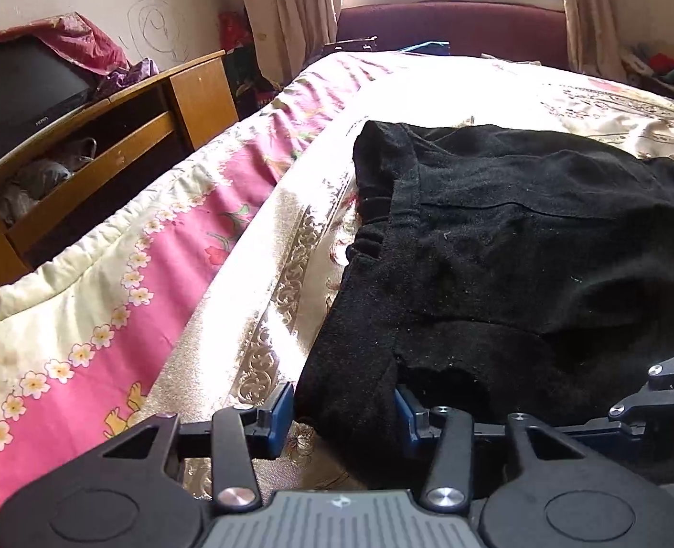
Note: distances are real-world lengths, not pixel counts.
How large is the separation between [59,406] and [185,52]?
2045 millimetres

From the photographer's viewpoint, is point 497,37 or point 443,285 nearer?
point 443,285

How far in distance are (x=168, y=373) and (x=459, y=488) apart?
18.5 centimetres

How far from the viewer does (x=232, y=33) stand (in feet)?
5.909

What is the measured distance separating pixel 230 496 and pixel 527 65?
126.2 cm

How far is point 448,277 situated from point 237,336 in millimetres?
132

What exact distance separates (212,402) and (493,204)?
0.702ft

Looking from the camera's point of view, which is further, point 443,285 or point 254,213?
point 254,213

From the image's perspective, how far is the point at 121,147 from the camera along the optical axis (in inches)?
29.36

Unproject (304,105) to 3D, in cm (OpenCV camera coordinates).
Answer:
(-6.4, -34.3, 66.3)

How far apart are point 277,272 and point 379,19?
208.2 centimetres

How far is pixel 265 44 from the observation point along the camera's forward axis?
178.2 centimetres

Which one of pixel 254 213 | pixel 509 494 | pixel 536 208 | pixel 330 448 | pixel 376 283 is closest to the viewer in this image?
pixel 509 494

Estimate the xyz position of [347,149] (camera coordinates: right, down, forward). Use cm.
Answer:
(1.2, -15.1, 41.5)

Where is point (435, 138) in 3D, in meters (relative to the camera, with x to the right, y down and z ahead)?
(0.096, -0.135, 0.325)

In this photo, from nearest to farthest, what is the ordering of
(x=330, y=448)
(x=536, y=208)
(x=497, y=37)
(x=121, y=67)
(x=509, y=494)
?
(x=509, y=494) → (x=330, y=448) → (x=536, y=208) → (x=121, y=67) → (x=497, y=37)

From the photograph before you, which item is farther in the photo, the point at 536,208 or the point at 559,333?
the point at 536,208

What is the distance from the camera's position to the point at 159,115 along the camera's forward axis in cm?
90.5

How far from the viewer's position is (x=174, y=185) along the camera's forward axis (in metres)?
0.425

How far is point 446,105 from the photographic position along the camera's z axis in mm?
515

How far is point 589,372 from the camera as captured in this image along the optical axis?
0.139 metres

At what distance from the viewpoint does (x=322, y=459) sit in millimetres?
152

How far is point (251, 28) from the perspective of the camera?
5.820 ft
